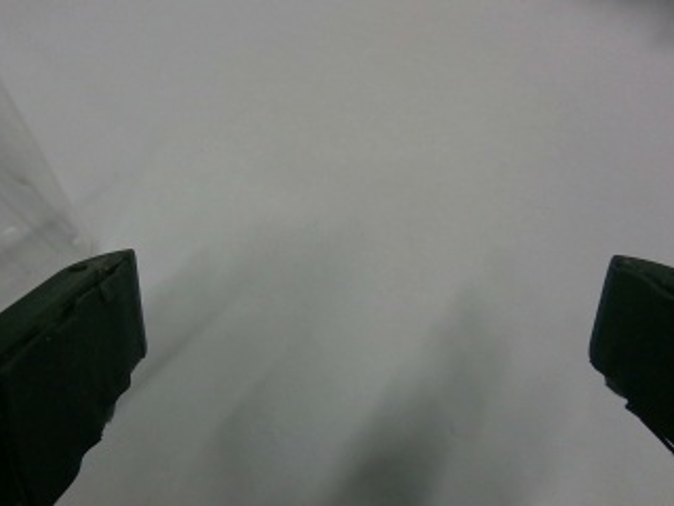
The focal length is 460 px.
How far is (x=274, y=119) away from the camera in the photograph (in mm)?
182

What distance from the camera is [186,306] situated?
136 mm

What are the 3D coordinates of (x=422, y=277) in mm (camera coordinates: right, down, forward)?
(28, 8, 153)

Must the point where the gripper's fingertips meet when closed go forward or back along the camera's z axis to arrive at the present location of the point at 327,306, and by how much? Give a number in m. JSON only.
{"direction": "forward", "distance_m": 0.030}

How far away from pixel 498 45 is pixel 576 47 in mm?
45

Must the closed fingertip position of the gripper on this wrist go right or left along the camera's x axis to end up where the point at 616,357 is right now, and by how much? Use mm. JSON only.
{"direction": "right", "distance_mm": 44}

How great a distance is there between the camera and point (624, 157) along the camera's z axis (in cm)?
20.0

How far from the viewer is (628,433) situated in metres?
0.136

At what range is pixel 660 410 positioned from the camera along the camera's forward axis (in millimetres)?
76

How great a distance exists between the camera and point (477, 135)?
194 mm

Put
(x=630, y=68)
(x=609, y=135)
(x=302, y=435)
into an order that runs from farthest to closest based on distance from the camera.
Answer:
(x=630, y=68), (x=609, y=135), (x=302, y=435)

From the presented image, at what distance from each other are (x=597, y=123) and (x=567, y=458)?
0.495 ft

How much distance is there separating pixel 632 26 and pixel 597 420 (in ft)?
0.769

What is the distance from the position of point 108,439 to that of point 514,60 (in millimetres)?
234

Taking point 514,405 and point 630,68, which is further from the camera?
point 630,68

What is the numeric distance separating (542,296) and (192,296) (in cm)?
11.5

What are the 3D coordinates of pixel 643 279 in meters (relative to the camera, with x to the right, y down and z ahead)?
(0.052, 0.004, 0.079)

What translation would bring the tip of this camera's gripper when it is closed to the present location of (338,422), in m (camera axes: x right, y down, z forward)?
(-0.007, 0.040, 0.012)

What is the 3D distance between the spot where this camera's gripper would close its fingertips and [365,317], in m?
0.033

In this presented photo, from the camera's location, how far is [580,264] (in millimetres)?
166

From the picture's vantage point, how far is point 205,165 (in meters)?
0.165

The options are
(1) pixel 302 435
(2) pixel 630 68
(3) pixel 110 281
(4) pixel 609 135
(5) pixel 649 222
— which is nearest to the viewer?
(3) pixel 110 281

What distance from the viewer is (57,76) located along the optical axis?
17.8 centimetres

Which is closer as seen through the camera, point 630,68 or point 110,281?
point 110,281

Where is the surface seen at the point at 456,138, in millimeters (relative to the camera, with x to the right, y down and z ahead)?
(49, -48, 191)

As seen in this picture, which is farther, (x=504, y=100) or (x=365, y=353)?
(x=504, y=100)

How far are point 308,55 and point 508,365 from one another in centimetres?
15.5
